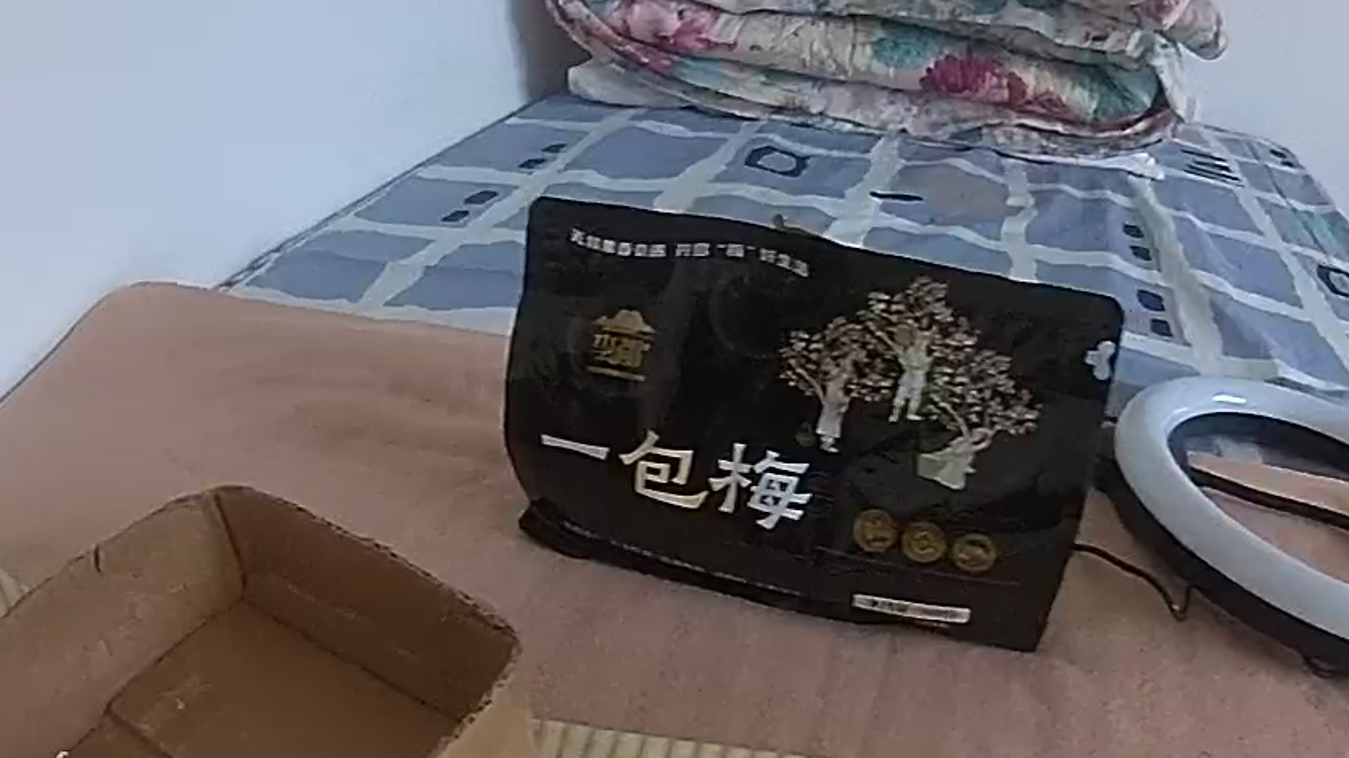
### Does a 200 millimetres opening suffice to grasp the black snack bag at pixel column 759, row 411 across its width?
yes

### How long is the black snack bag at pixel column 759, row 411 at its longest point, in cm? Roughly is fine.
23 centimetres

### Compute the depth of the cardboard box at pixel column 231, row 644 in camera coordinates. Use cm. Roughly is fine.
37 centimetres

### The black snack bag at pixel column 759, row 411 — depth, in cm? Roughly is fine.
38 centimetres

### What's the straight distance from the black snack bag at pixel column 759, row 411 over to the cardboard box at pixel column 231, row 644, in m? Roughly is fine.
0.23 metres

